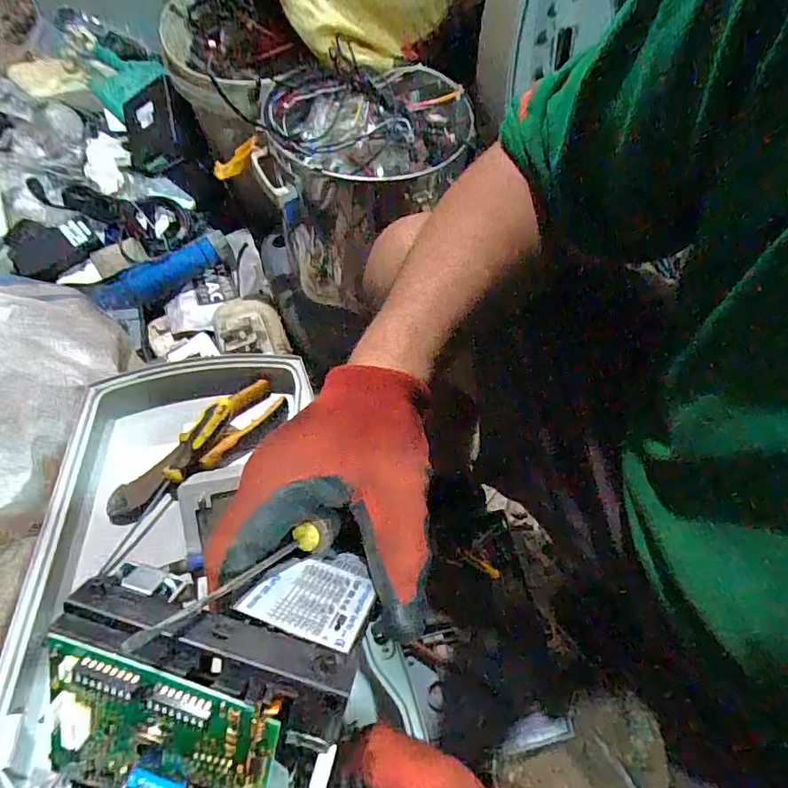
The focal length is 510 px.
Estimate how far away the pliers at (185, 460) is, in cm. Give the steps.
Edges: (108, 519), (282, 395)
Real span across the view ≈ 19.4 cm
Span in pixels = √((282 − 108)² + (519 − 395)²) = 214 px
Depth = focal length × real span ÷ span in pixels = 510 × 19.4 ÷ 214 = 46.2 cm
